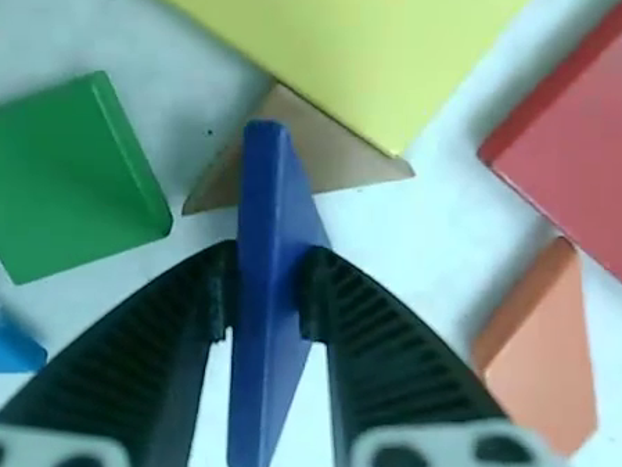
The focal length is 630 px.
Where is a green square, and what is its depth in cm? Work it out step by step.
Position in the image: (54, 179)
Opposite edges: (16, 101), (90, 261)
Apparent span = √((90 - 16)² + (261 - 101)²) = 176 px
Real span ≈ 3.5 cm
Distance = focal length × real span / apparent span = 630 × 3.5 / 176 = 12.5 cm
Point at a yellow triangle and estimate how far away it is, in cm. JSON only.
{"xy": [369, 0], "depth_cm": 11.3}
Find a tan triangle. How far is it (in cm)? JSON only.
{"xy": [341, 160], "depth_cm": 12.3}
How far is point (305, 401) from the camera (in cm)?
15.2
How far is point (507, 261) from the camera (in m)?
0.139
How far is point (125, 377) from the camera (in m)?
0.089
